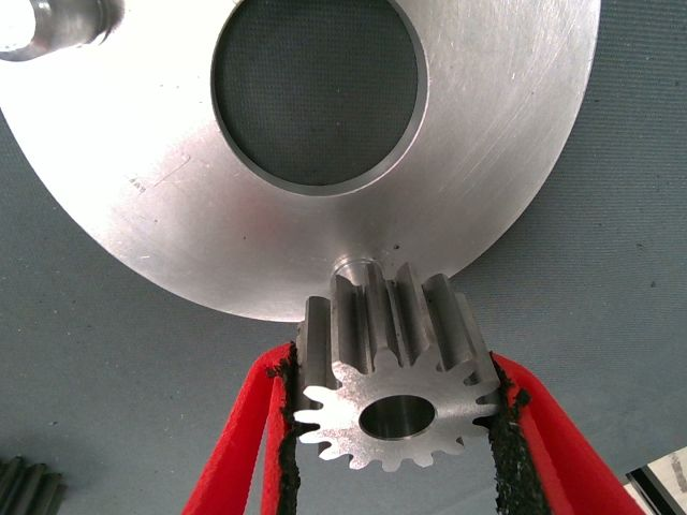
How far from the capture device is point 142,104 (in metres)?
0.088

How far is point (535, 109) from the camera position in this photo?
4.12 inches

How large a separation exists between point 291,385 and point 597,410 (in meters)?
0.185

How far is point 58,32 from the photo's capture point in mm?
64

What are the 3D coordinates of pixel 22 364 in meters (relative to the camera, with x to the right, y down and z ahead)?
(-0.101, 0.032, 0.127)

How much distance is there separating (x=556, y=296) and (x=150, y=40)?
14.8cm

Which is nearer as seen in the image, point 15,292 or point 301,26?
point 301,26

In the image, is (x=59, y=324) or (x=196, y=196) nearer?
(x=196, y=196)

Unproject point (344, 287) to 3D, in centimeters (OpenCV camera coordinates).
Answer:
(-0.1, 0.5, 9.0)

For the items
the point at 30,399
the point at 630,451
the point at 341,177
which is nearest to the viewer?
the point at 341,177

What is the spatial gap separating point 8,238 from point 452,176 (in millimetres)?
116

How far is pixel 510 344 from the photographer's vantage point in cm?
16.5

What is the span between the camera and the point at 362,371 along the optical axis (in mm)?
74

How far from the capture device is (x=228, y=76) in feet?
0.307

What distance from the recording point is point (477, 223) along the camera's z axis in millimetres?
120

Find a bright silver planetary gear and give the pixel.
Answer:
(397,402)

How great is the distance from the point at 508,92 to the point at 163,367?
0.431 feet

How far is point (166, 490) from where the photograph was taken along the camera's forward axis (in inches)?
6.89
